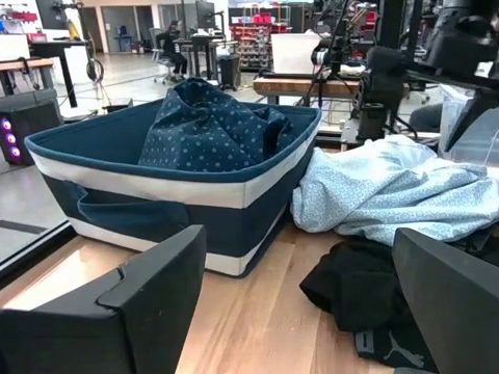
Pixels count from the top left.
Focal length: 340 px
If the navy bin near (143, 197) were dragged vertically to the bottom of the photo, would the bottom-right quarter contain it?

No

If the navy bin near (143, 197) had to be moved to sit on the centre marker, should it go right or left?

Right

